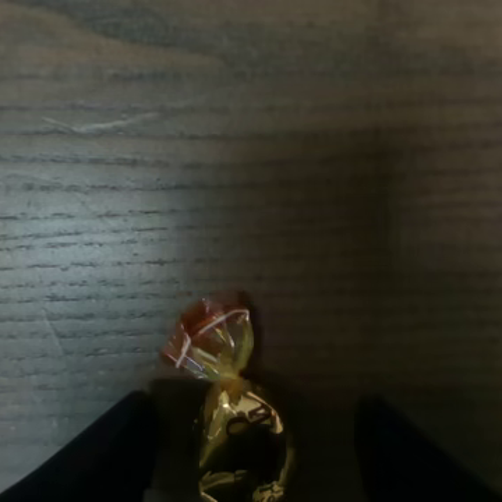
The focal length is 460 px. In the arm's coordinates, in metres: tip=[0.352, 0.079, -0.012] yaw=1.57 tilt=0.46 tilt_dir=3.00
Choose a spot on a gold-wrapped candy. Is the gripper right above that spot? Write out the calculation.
Gold-wrapped candy: at (234, 417)
Going straight down, the gripper lands at: (263, 395)
Error right in the image ≈ -0.006 m
Error up in the image ≈ 0.001 m
Image right, in the arm's axes = (cos(yaw), sin(yaw)) = (cos(1.57), sin(1.57)) = (0.001, 1.000)
Image up, in the arm's axes = (-sin(yaw), cos(yaw)) = (-1.000, 0.001)
Move = error right × image right + error up × image up = -0.006 × (0.001, 1.000) + 0.001 × (-1.000, 0.001) = (-0.001, -0.006) m
Goal = tip + move = (0.352, 0.079) + (-0.001, -0.006) = (0.351, 0.073) m
Distance to move = √((-0.001)² + (-0.006)²) = 0.006 m
Lined up (within 0.02 m)? 0.006 < 0.02, so yes
